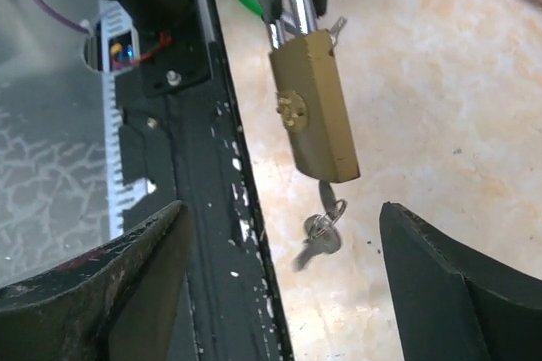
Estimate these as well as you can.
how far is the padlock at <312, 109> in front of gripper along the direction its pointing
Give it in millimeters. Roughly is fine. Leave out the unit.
24

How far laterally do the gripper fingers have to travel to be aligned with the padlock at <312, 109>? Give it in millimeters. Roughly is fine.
8 right

